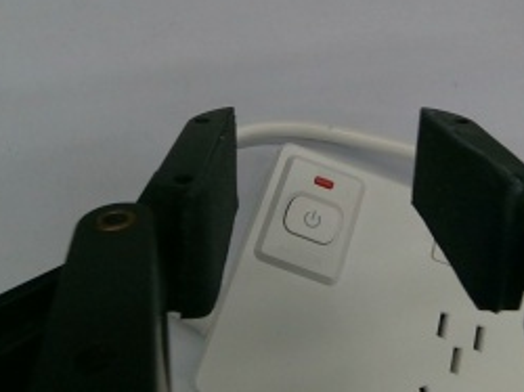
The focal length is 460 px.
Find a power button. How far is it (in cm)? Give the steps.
Pixel: (313, 219)
Edges: (288, 210), (338, 228)
Size in pixels = sqrt((338 - 288)^2 + (228 - 210)^2) = 53 px
True size ≈ 1.8 cm
Depth = focal length * true size / size in pixels = 460 * 1.8 / 53 = 15.6 cm
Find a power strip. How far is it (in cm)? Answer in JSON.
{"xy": [346, 315], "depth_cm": 14.7}
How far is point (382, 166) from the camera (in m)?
0.195
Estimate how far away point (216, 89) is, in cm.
19.8
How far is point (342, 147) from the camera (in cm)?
19.5
